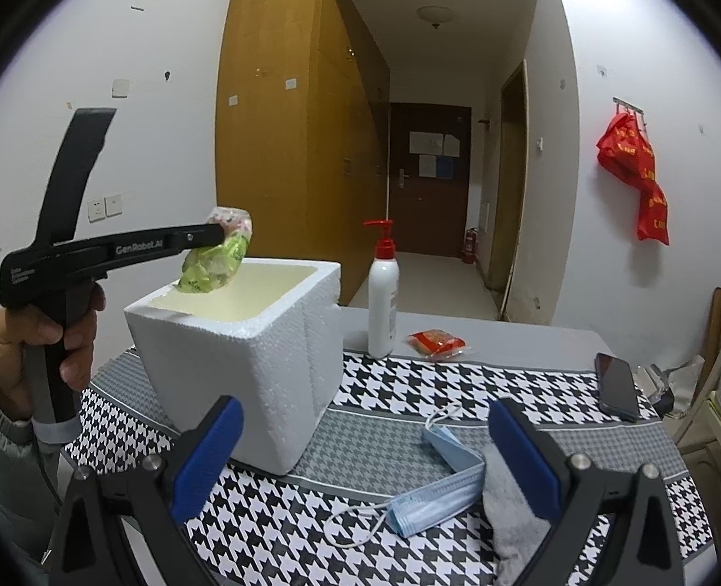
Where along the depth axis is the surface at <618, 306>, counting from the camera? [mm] About 1083 mm
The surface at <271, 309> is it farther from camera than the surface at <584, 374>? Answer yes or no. No
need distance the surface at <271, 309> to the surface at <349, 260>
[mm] About 2124 mm
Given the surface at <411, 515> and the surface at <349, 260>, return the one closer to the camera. The surface at <411, 515>
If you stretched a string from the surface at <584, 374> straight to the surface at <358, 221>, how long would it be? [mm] About 2258 mm
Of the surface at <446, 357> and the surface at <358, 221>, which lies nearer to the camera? The surface at <446, 357>
